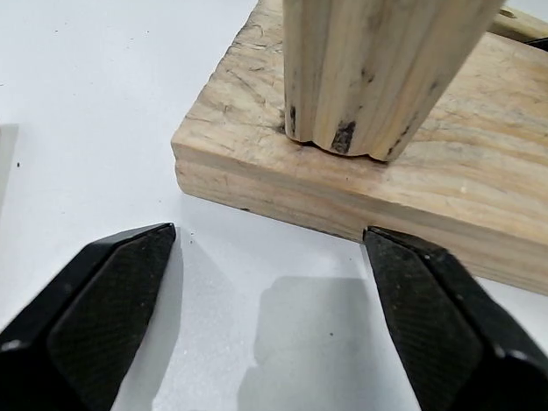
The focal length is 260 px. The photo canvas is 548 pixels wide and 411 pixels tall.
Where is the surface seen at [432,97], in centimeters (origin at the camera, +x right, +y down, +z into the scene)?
(3.9, -2.6, 6.6)

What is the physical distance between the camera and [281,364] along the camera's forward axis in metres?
0.080

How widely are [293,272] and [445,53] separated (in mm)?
74

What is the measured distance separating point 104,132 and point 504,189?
15.4cm

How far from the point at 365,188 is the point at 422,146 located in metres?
0.030

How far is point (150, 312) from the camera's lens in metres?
0.082

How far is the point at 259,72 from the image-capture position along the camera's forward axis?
0.342 ft

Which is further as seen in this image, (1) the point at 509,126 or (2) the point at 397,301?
(1) the point at 509,126

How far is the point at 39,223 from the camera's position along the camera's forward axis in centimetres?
9.3

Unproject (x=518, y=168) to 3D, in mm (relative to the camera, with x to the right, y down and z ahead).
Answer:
(86, -13, 93)

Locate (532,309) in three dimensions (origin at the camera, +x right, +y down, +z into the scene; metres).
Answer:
(0.099, 0.040, 0.099)

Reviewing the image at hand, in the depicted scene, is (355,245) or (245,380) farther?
(355,245)

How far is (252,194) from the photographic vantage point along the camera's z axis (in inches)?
3.83

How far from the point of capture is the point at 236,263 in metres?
0.095

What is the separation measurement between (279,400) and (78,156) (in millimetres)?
116

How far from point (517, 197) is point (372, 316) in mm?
61

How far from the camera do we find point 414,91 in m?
0.065

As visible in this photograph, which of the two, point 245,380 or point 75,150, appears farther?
point 75,150

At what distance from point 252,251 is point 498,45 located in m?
0.164

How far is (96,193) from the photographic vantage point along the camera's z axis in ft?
0.335

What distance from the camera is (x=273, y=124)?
3.65 inches
